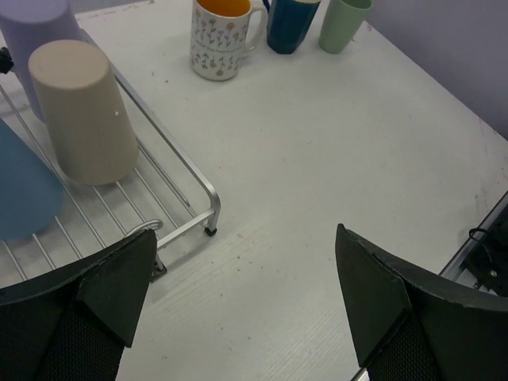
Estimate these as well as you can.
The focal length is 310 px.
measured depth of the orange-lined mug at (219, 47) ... 46.4 cm
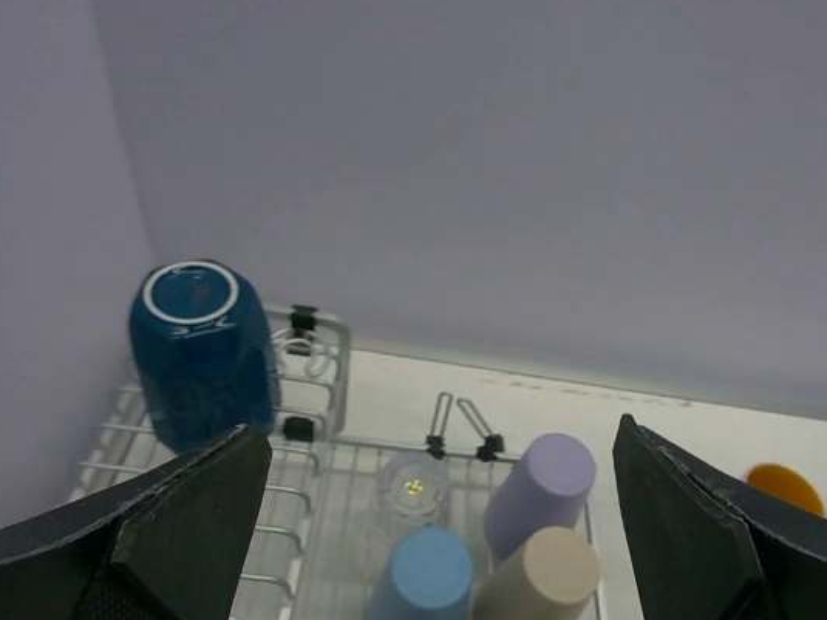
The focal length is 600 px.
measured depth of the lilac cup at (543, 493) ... 48.8 cm
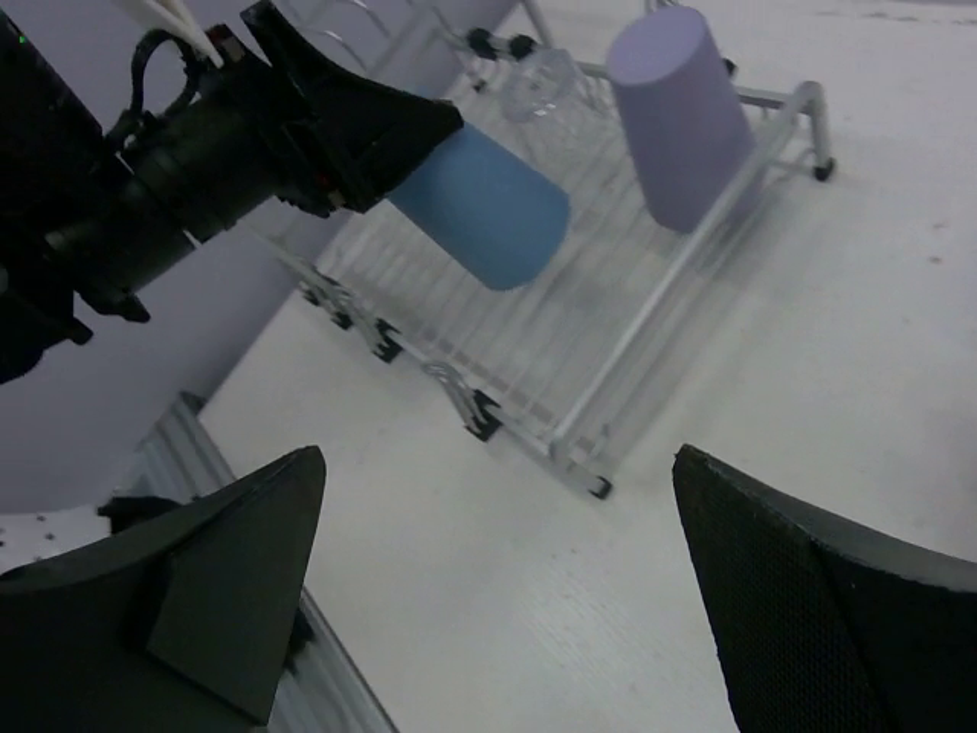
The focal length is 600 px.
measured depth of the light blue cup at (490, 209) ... 35.9 cm
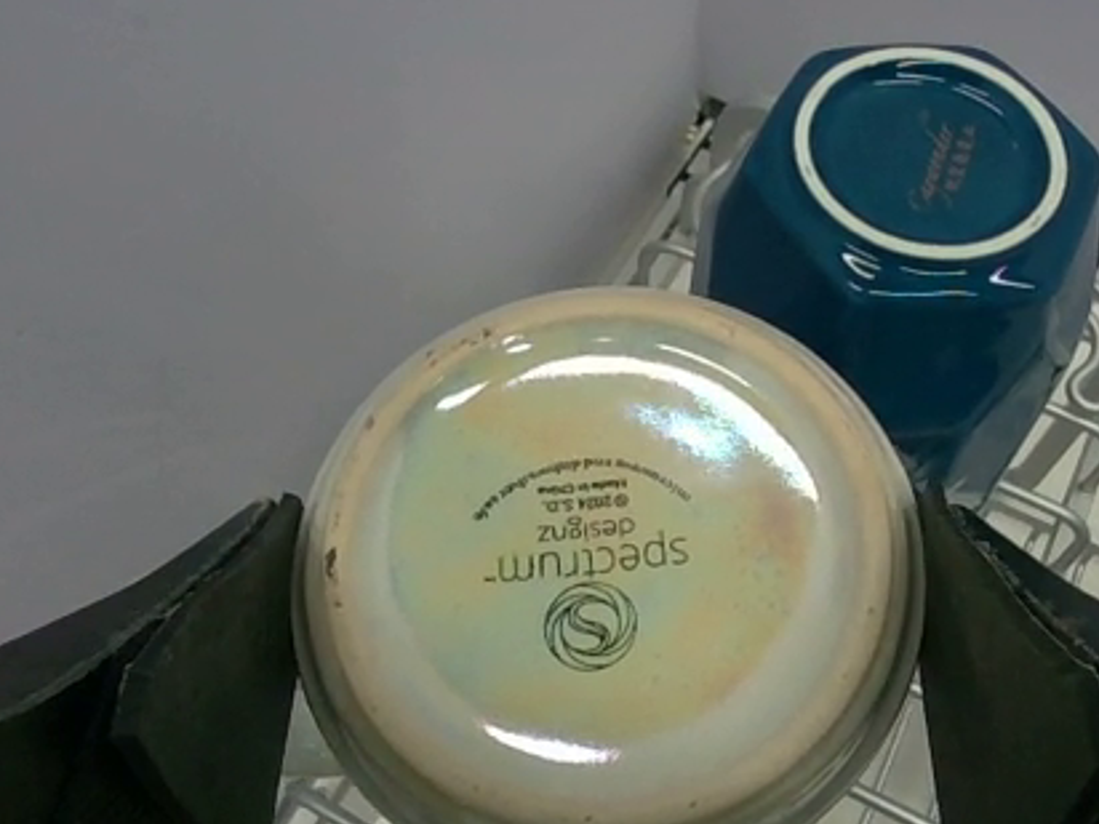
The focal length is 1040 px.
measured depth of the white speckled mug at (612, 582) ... 12.9 cm
